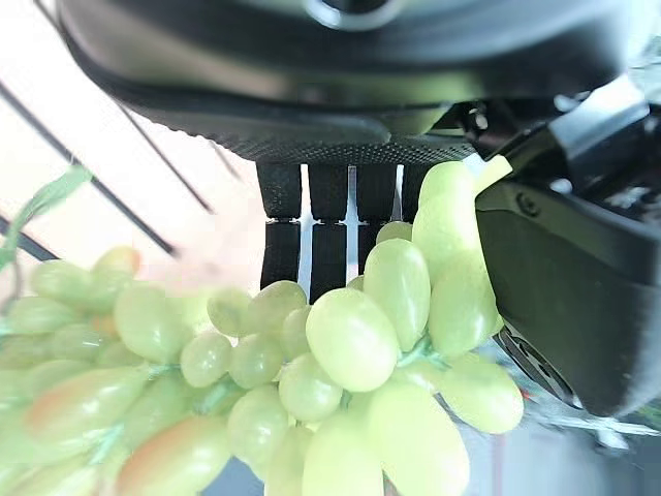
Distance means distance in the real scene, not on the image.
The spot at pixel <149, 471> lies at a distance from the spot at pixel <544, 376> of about 4 in.
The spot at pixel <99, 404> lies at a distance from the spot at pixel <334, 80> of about 4 in.
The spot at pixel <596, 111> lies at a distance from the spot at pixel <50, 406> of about 5 in.
